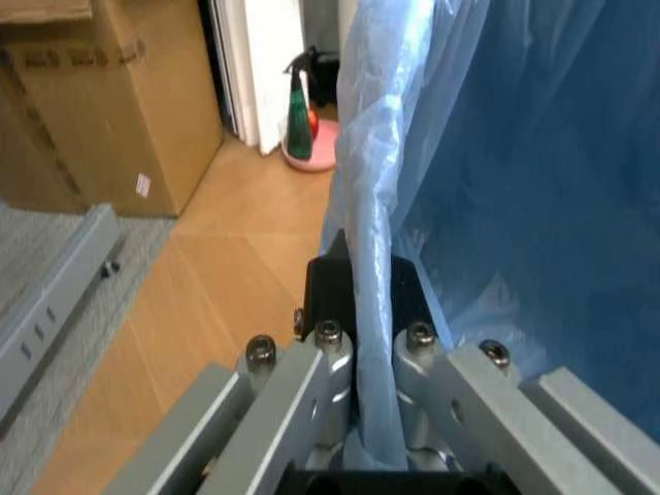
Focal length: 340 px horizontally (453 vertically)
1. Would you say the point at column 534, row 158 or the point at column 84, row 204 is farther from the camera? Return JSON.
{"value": "point at column 84, row 204"}
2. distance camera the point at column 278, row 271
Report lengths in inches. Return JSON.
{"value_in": 28.7}
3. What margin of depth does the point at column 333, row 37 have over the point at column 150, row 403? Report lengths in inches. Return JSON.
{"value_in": 28.8}
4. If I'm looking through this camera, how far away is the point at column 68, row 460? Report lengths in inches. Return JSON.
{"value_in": 20.2}
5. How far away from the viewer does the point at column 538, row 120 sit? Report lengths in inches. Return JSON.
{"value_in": 7.6}
